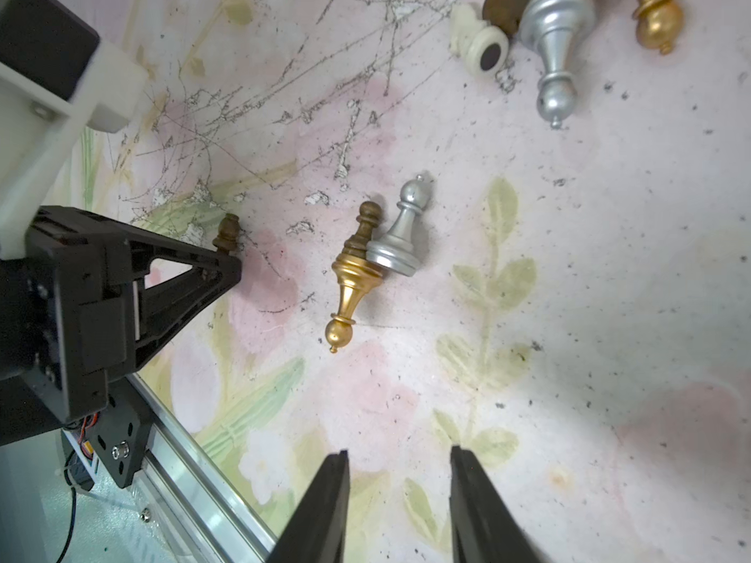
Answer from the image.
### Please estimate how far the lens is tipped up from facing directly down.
Roughly 32 deg

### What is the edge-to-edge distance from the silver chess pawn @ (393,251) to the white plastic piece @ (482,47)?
Roughly 4 cm

